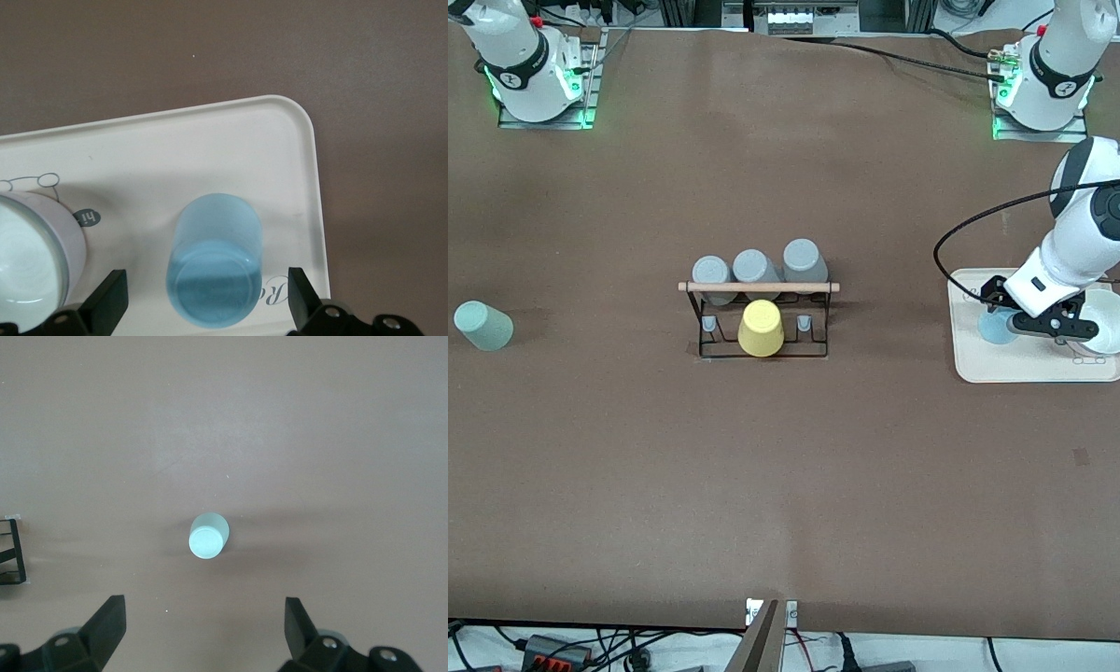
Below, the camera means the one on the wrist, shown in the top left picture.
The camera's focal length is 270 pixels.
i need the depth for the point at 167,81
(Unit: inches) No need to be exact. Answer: Around 9 in.
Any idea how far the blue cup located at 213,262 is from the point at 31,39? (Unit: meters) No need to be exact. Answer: Around 0.22 m.
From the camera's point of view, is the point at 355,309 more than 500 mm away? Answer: No.
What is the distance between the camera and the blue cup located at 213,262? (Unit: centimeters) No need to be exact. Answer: Around 15 cm.
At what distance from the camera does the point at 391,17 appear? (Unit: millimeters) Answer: Around 214 mm.
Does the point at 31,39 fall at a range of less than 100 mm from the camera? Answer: No.
